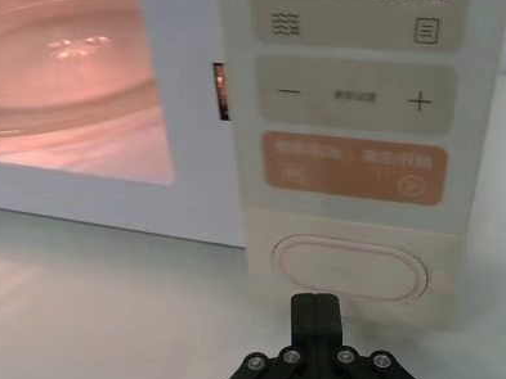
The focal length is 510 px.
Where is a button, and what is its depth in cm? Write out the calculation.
Pixel: (319, 264)
Edge pixels: (273, 257), (428, 280)
Apparent size = sqrt((428 - 273)^2 + (280 - 257)^2) = 157 px
Real size: about 5.8 cm
Depth = focal length * real size / apparent size = 510 * 5.8 / 157 = 18.8 cm
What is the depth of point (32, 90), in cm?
30.8
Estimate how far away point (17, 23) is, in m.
0.411
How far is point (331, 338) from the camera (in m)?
0.152
